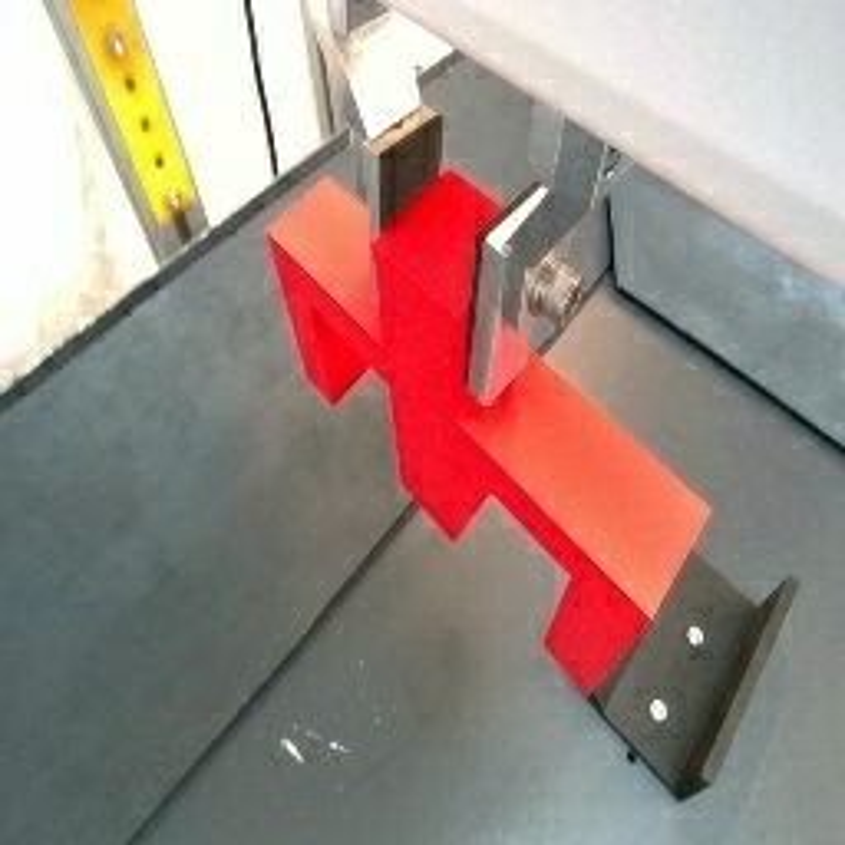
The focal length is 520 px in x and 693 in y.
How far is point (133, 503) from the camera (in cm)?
32.1
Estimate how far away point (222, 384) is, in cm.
34.7
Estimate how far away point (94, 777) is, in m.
0.31
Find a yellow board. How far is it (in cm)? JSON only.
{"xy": [113, 37], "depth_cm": 29.7}
